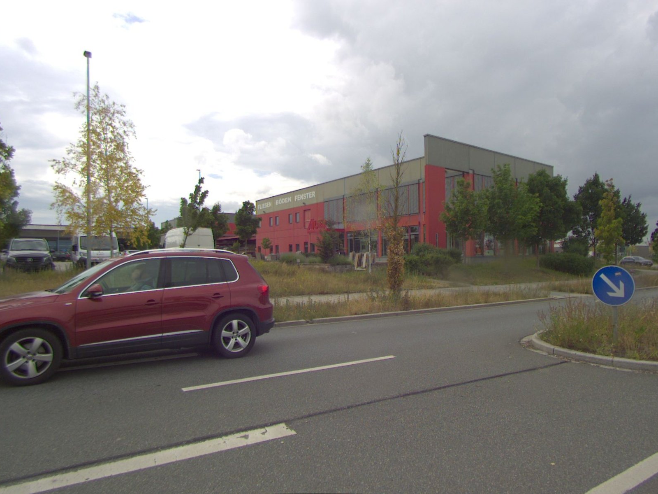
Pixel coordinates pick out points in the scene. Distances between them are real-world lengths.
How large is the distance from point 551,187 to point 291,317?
105 ft

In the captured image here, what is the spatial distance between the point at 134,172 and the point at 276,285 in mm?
9941

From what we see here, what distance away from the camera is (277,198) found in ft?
230

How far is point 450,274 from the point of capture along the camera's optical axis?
27.2 meters

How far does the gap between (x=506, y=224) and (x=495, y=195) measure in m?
2.30

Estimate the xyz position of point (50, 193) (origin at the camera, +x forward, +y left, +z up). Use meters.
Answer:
(14.05, 9.79, 1.80)

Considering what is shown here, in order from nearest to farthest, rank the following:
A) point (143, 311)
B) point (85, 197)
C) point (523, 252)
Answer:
point (143, 311) → point (85, 197) → point (523, 252)

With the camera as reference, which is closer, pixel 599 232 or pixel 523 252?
pixel 599 232

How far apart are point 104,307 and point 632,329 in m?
7.77

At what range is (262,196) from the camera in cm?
7457

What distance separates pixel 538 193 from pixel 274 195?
46600mm

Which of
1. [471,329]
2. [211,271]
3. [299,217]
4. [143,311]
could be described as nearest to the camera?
[143,311]

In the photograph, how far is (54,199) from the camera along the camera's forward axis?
13503 mm

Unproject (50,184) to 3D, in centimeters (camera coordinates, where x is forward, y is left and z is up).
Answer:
(1409, 983, 212)

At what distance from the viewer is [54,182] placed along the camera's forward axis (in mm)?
13624

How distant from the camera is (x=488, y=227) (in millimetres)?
30749

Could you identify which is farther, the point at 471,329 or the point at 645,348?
the point at 471,329

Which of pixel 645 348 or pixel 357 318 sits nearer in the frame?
pixel 645 348

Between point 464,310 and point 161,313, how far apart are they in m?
8.81

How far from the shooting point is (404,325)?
30.0 ft

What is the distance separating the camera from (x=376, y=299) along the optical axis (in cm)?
1259

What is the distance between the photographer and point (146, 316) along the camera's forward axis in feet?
18.1

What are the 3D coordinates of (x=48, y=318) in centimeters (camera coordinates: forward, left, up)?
(510, 359, -87)
